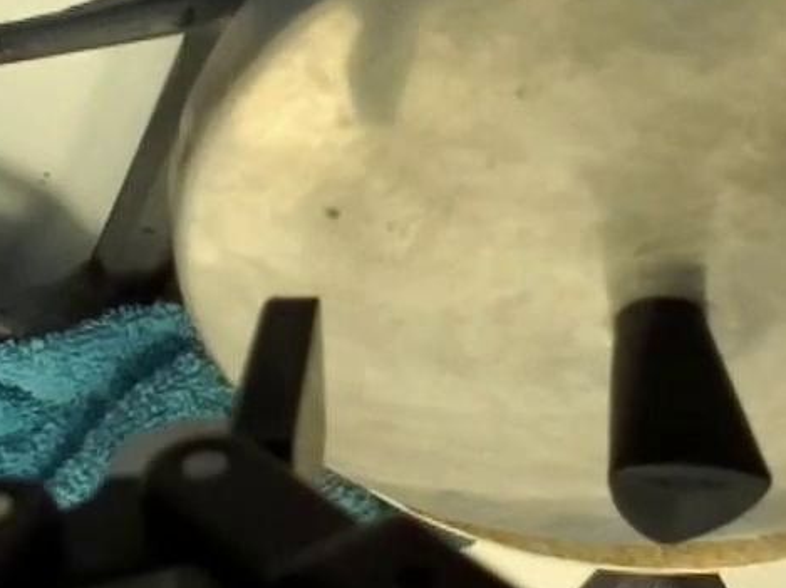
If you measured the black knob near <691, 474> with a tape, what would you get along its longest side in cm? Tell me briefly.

I'd say 3.3 centimeters.

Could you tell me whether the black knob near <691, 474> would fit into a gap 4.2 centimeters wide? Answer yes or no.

yes

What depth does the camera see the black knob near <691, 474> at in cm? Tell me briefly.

It's about 15.8 centimeters away.

